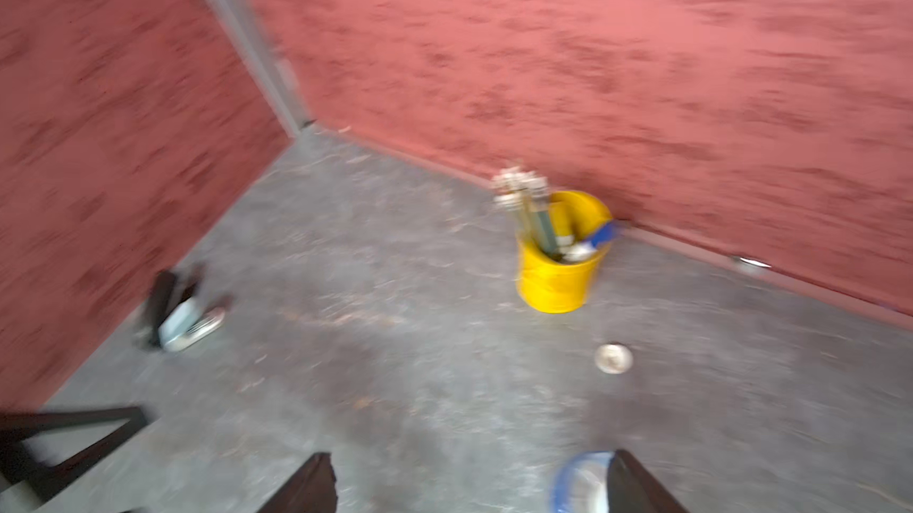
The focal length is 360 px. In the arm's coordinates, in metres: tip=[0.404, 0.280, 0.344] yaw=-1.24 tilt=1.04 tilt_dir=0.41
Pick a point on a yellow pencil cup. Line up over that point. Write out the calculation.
Yellow pencil cup: pixel (551, 284)
Spot straight below the gripper: (505, 507)
Offset right in the picture ≈ 0.062 m
Offset up in the picture ≈ 0.196 m
Picture right, in the arm's axes = (cos(yaw), sin(yaw)) = (cos(-1.24), sin(-1.24)) = (0.325, -0.946)
Picture up, in the arm's axes = (-sin(yaw), cos(yaw)) = (0.946, 0.325)
Move = offset right * picture right + offset up * picture up = 0.062 * (0.325, -0.946) + 0.196 * (0.946, 0.325) = (0.206, 0.005) m
New position = tip + move = (0.404, 0.280) + (0.206, 0.005) = (0.610, 0.285) m
Length of the move = sqrt(0.206^2 + 0.005^2) = 0.206 m
Lined up before the move (within 0.02 m)? 0.206 >= 0.02, so no
